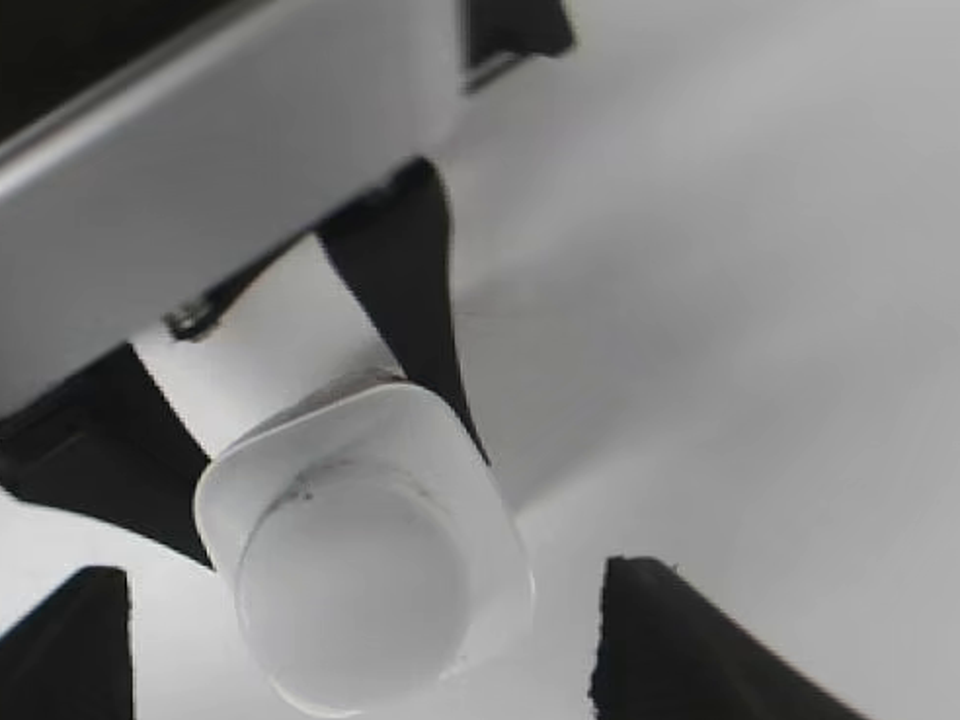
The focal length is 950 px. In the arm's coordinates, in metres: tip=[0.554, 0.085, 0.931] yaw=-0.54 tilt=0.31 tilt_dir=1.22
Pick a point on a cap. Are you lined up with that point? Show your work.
Cap: pixel (348, 596)
Spot straight below the gripper: (380, 560)
Gap right in the image ≈ -0.005 m
Gap up in the image ≈ -0.005 m
Image right, in the arm's axes = (cos(yaw), sin(yaw)) = (cos(-0.54), sin(-0.54)) = (0.858, -0.514)
Image up, in the arm's axes = (-sin(yaw), cos(yaw)) = (0.514, 0.858)
Move = gap right × image right + gap up × image up = -0.005 × (0.858, -0.514) + (-0.005) × (0.514, 0.858) = (-0.007, -0.002) m
New position = tip + move = (0.554, 0.085) + (-0.007, -0.002) = (0.547, 0.083) m
Length of the move = √((-0.007)² + (-0.002)²) = 0.007 m
Lined up (within 0.02 m)? 0.007 < 0.02, so yes
